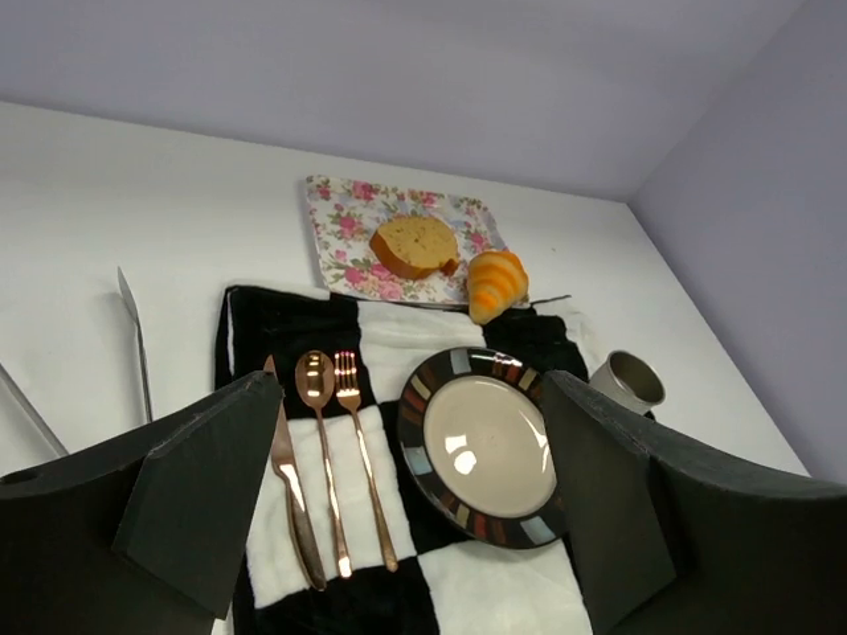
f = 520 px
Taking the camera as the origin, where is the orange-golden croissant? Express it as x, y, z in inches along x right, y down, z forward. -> (3.5, -2.0, 25.4)
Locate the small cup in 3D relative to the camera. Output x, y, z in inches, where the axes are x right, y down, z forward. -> (9.2, 2.4, 24.0)
